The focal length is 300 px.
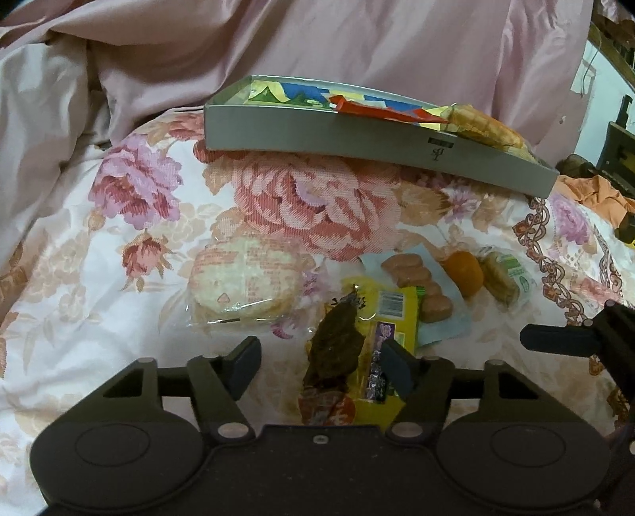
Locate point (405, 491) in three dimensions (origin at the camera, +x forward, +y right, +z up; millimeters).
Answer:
(42, 15, -40)

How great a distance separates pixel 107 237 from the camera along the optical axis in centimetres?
19.6

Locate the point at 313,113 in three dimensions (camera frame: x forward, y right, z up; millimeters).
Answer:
(190, -5, 114)

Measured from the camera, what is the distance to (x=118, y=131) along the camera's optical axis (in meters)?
0.276

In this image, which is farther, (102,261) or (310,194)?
(310,194)

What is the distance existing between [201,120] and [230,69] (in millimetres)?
176

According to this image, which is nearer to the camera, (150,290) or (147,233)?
(150,290)

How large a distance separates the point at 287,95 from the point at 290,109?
24.4 cm

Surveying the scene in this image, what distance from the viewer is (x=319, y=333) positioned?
165 mm

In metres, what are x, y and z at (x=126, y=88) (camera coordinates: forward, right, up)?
(0.251, -0.239, 0.227)

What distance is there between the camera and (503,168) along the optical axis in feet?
0.747

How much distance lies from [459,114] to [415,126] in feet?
0.486

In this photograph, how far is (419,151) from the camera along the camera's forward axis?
217 mm

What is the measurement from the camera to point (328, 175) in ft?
0.819

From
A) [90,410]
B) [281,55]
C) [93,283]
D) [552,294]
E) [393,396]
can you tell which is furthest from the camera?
[281,55]

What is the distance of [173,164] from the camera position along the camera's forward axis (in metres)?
0.231

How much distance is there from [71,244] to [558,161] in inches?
47.04

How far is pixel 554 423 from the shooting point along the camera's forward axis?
49 millimetres

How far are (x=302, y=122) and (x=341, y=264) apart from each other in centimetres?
11.3

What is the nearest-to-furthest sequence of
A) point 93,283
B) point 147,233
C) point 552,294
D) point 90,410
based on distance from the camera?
point 90,410, point 93,283, point 147,233, point 552,294

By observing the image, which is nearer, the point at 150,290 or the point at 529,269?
the point at 150,290

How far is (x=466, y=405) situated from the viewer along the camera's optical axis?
0.151 m

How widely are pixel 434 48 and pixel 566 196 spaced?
370mm
